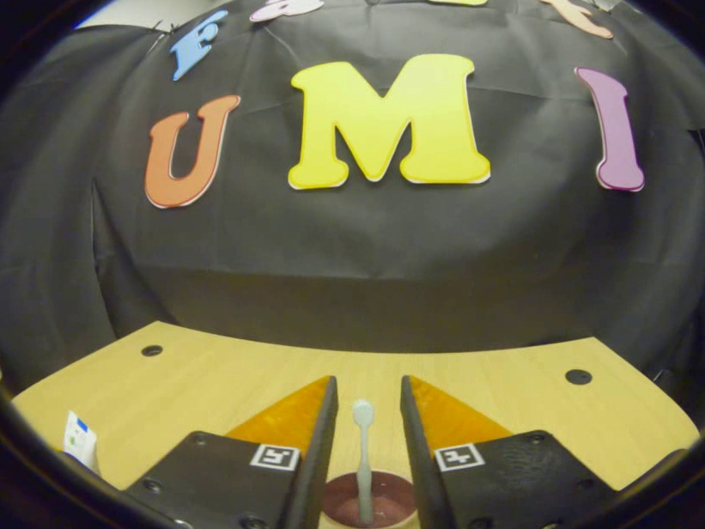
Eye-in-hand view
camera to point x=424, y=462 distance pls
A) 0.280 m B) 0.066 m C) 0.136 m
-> B) 0.066 m
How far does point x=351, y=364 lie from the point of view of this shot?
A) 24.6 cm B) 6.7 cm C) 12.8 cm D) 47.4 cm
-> D) 47.4 cm
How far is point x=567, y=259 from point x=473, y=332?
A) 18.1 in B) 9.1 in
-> B) 9.1 in
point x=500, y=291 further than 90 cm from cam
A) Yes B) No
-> B) No
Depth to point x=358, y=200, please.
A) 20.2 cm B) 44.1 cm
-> B) 44.1 cm
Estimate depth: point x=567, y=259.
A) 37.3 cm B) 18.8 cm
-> A) 37.3 cm
